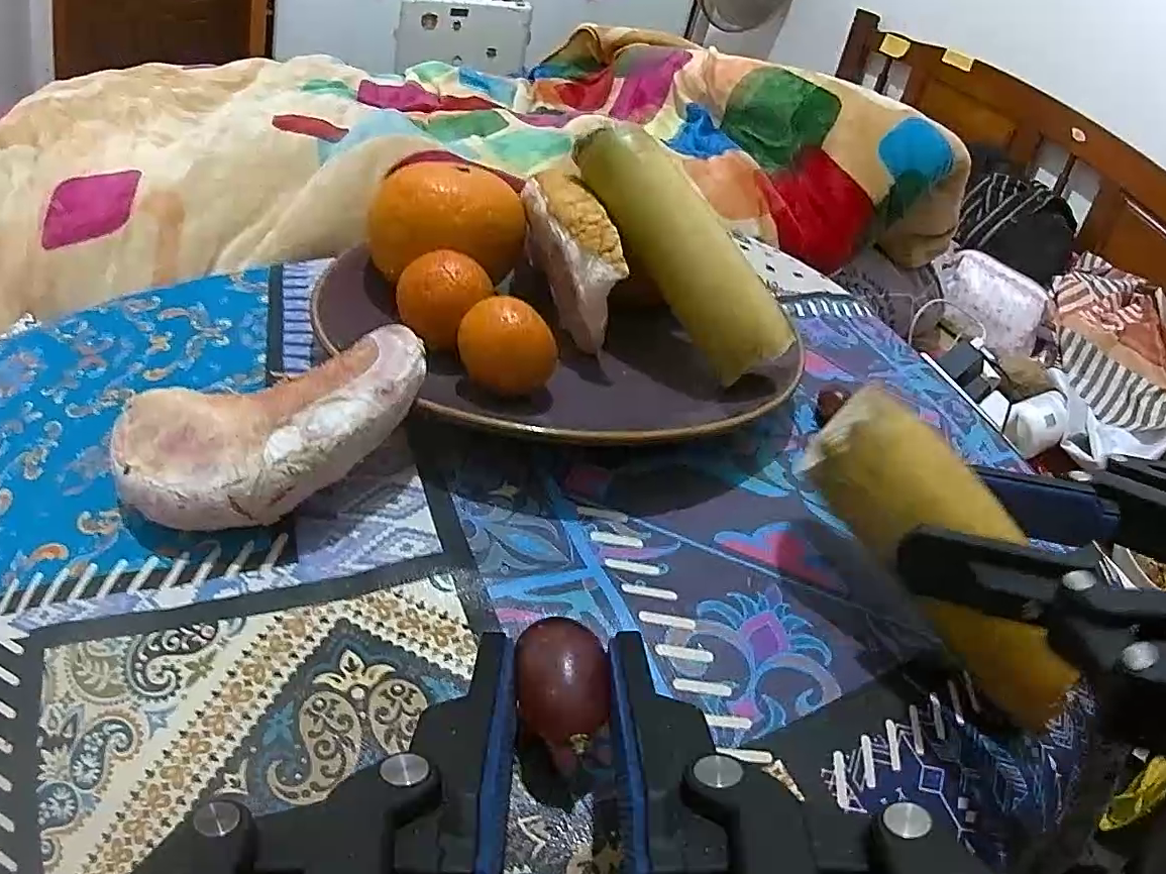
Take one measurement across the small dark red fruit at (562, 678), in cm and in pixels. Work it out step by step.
Actual size ≈ 2.5 cm
Endpoints: (561, 617), (564, 745)
Size in the image = √((564 − 561)² + (745 − 617)²) = 128 px
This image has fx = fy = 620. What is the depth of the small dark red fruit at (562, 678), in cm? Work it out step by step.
Distance = focal length × actual size / size in the image = 620 × 2.5 / 128 = 12.1 cm
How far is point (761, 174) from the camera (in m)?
0.605
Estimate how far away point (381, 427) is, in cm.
16.0
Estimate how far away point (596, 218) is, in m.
0.205
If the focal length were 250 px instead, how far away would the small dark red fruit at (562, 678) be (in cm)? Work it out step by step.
Distance = focal length × actual size / size in the image = 250 × 2.5 / 128 = 4.9 cm
